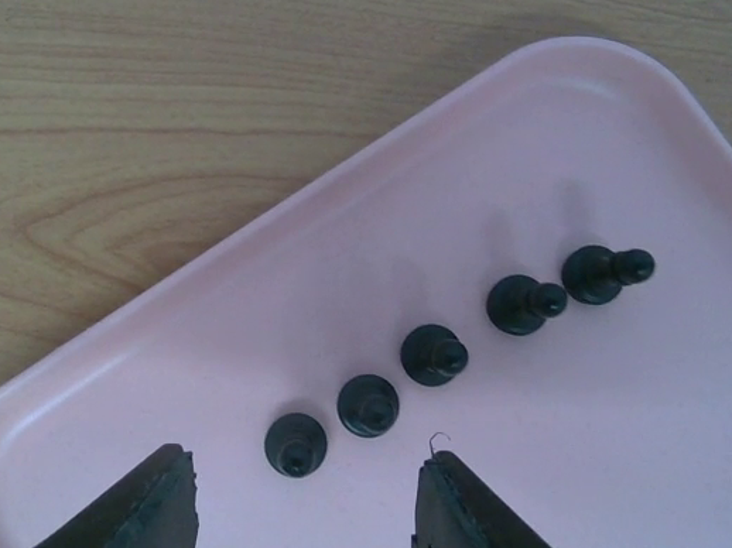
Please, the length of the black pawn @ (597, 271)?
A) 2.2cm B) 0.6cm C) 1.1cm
A) 2.2cm
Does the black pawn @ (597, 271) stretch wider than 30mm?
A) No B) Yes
A) No
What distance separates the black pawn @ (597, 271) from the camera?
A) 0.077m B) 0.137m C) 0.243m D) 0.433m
B) 0.137m
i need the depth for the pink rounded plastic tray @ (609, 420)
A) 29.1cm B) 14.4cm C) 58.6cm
B) 14.4cm
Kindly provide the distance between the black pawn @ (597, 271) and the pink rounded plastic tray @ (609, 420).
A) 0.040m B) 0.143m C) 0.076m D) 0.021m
A) 0.040m
